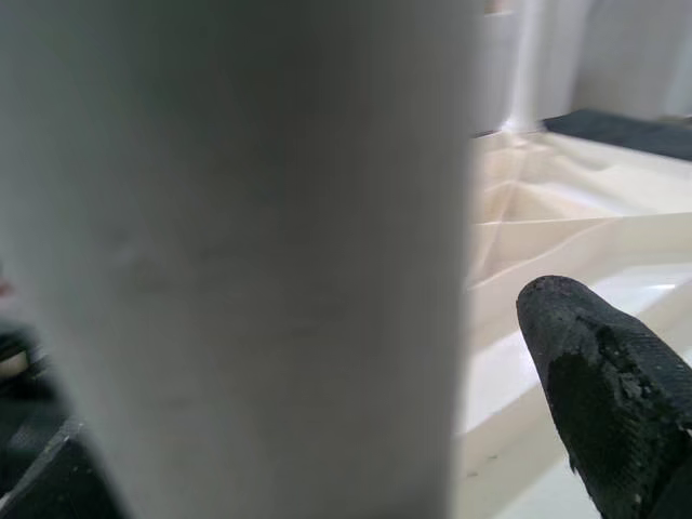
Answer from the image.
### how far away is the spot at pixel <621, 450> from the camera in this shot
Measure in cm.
6.2 centimetres

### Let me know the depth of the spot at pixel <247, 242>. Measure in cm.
6.2 centimetres

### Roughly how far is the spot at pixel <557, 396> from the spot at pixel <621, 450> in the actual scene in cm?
1.3 centimetres

